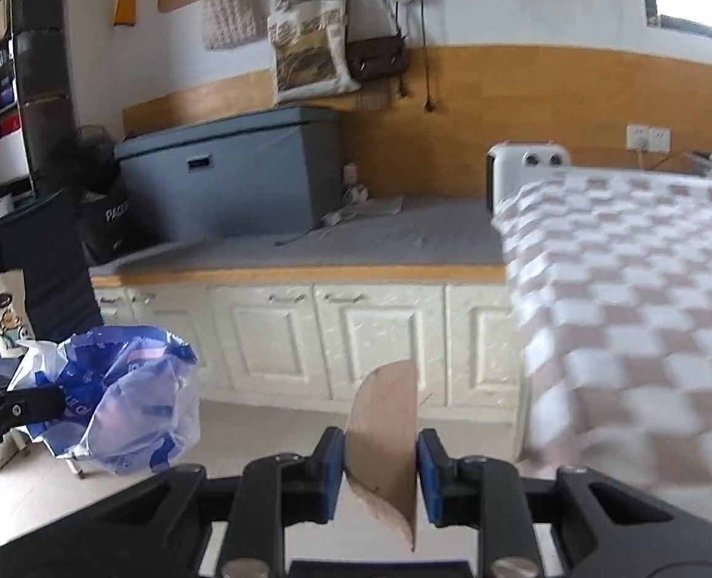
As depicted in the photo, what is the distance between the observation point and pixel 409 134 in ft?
5.00

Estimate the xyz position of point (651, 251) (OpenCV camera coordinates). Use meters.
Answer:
(0.319, -0.047, 0.425)

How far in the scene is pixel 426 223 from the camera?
4.298 feet

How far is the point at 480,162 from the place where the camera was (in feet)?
4.91

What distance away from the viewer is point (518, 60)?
4.351ft

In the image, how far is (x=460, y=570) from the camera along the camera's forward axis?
54 millimetres

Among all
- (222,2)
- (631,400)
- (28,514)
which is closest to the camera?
(631,400)

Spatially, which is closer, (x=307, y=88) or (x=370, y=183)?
(x=307, y=88)

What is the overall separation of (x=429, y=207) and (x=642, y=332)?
121.4cm

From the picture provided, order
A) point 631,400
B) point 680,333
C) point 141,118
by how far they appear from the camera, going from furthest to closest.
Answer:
point 141,118, point 680,333, point 631,400

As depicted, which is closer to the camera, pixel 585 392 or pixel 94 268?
pixel 585 392

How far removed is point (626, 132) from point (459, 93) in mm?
591

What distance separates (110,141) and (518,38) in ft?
4.90

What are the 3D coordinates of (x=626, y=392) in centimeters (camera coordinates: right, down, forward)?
(15.6, 5.8, 22.8)

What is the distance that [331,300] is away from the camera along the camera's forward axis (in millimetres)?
1212

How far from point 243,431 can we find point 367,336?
517 millimetres

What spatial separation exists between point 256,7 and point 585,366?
5.594ft

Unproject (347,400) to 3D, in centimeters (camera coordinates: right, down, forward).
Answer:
(-2.8, 33.5, 135.3)

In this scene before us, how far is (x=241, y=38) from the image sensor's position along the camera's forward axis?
1.50 metres

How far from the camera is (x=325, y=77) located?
55.79 inches

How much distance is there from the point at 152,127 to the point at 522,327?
1882mm

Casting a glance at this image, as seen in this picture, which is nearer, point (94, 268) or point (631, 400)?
point (631, 400)

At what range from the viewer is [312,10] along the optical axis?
134.8cm
